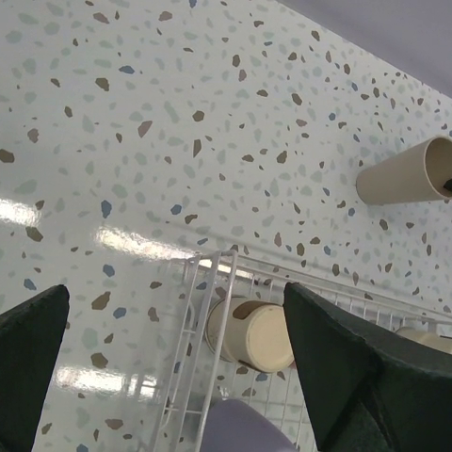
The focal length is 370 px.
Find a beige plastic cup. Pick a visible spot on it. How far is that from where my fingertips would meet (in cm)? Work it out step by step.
Where the fingertips would meet: pixel (176, 289), depth: about 14.8 cm
Beige plastic cup: pixel (413, 176), depth: about 48.6 cm
Ahead = object depth - fingertip depth = 48.6 - 14.8 = 33.8 cm
Right of the fingertips: about 29.7 cm
Down from the fingertips: about -9.4 cm
Total distance = sqrt(ahead^2 + right^2 + down^2) = sqrt(33.8^2 + 29.7^2 + (-9.4)^2) = 46.0 cm
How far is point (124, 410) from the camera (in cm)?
42.1
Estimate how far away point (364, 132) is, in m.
0.616
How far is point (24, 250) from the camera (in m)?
0.401
